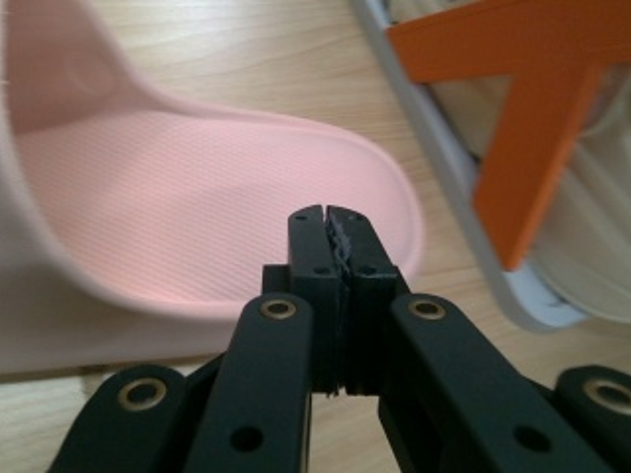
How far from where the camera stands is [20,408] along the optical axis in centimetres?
12.2

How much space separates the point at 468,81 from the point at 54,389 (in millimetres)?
215

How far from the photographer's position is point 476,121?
21.7 cm

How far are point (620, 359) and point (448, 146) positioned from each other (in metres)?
0.136

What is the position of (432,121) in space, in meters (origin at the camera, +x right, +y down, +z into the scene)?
(0.059, -0.059, 0.224)

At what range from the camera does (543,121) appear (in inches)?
6.80

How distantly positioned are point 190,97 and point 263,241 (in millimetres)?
76

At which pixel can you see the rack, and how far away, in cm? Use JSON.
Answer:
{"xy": [456, 178], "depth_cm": 21.5}

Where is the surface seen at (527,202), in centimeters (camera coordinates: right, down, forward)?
(8.8, -1.4, 18.5)

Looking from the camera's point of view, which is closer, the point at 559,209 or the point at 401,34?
the point at 559,209

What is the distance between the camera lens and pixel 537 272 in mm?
210

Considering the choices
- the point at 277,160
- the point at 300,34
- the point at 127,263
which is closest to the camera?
the point at 127,263

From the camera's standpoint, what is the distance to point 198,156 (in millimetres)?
176

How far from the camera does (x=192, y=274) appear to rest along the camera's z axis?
15.8cm

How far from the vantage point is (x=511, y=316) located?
20.5 centimetres

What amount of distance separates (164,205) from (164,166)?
0.69 inches

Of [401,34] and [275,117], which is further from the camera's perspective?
[401,34]

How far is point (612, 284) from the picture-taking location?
0.188 metres
